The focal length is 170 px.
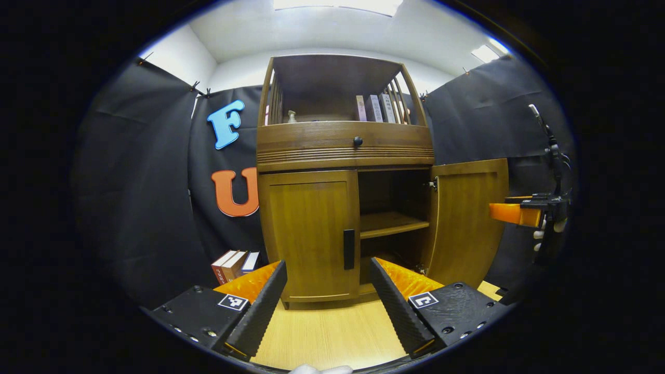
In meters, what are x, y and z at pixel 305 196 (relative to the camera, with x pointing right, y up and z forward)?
(-0.063, -0.019, 0.424)

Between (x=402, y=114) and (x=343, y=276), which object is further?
(x=402, y=114)

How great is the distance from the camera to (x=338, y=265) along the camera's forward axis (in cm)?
45.2

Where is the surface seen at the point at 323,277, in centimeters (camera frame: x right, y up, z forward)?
(-1.9, -30.9, 45.2)

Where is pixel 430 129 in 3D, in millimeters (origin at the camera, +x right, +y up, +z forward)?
(806, 554, 1072)

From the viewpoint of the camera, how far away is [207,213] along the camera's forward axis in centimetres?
74.8

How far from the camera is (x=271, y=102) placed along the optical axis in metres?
0.501

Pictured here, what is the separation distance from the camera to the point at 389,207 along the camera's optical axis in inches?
31.79

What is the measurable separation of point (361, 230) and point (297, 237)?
0.196 metres

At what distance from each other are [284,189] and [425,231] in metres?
0.500

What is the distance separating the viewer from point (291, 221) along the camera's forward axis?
0.423m

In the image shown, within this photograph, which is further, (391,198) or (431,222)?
(391,198)

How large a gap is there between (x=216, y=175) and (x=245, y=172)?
0.182 meters

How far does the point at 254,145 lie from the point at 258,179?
0.547m

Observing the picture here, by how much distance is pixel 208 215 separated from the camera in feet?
2.461

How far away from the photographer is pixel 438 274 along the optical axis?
41.6 centimetres

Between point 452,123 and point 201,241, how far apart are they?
71.32 inches

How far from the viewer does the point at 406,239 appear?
649 mm

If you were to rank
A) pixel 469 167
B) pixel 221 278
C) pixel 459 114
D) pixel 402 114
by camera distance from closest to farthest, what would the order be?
pixel 469 167, pixel 221 278, pixel 402 114, pixel 459 114

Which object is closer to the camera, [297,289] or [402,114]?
[297,289]

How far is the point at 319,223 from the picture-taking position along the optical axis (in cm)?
43.3

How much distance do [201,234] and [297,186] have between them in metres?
0.778

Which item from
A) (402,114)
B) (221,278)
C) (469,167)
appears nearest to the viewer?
(469,167)
